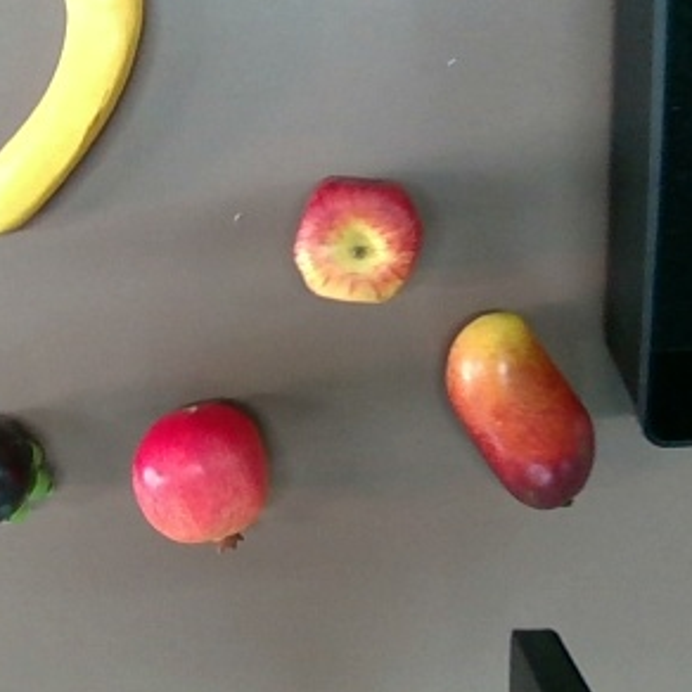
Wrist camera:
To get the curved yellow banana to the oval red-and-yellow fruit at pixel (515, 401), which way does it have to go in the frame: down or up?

Down

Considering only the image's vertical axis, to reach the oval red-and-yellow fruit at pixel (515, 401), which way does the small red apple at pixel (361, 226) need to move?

Down

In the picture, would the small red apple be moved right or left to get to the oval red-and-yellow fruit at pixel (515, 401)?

Right

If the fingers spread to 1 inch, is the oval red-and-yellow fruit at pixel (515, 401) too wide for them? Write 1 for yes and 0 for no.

1

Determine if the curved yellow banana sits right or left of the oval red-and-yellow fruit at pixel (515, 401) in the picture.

Left

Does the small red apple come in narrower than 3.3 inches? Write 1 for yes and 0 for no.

1

